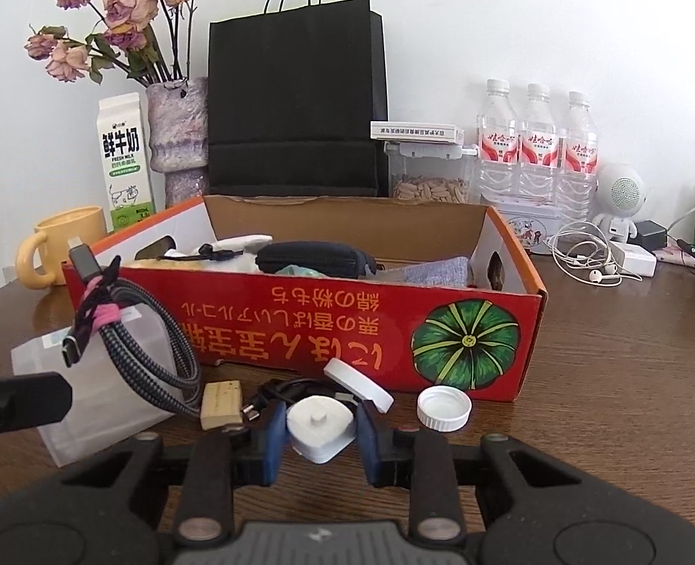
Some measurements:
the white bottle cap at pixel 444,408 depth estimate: 210 millimeters
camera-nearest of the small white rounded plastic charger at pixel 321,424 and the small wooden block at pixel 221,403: The small white rounded plastic charger
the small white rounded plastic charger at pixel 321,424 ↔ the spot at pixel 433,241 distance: 328 millimeters
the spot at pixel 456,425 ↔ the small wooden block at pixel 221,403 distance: 128 millimeters
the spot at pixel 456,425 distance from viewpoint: 202 millimeters
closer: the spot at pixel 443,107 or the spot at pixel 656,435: The spot at pixel 656,435
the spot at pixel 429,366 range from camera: 223 millimeters
